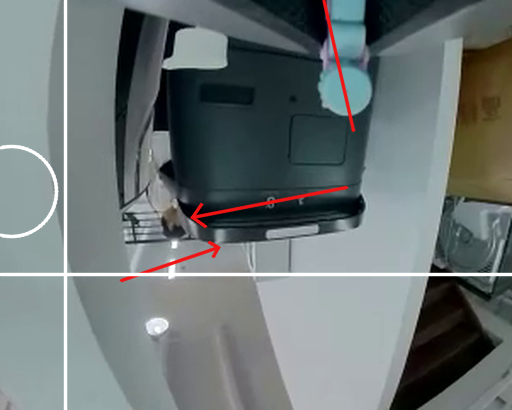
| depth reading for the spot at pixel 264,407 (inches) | 158 |
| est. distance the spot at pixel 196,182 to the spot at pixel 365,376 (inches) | 44 |
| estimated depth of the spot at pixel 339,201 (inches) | 26 |
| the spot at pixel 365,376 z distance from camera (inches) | 40 |
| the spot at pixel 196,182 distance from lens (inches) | 24 |
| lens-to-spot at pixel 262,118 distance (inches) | 22 |
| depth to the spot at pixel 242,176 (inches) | 24 |
